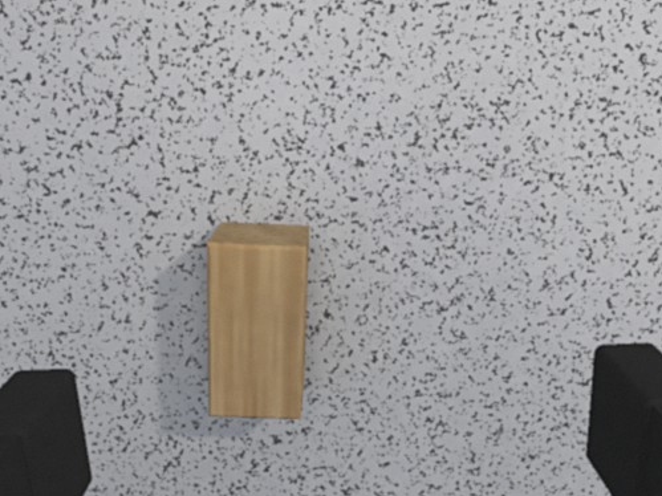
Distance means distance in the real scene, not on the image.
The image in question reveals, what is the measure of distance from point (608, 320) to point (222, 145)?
15.7cm

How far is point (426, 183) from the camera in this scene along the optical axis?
0.722 ft

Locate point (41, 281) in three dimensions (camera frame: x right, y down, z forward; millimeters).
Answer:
(-107, 12, 231)

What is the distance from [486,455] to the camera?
25.2 cm

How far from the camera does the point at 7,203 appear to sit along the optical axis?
223 mm

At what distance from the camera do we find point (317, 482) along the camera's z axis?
0.256 metres

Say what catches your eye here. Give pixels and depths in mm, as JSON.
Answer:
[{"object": "block", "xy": [256, 320], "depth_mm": 204}]

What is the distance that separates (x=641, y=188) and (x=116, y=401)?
21.2cm

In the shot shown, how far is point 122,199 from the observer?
222 mm

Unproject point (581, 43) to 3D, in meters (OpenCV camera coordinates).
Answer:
(0.085, -0.069, 0.206)

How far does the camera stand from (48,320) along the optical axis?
0.236m

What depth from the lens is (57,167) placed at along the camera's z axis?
219mm

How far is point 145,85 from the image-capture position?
0.691 ft
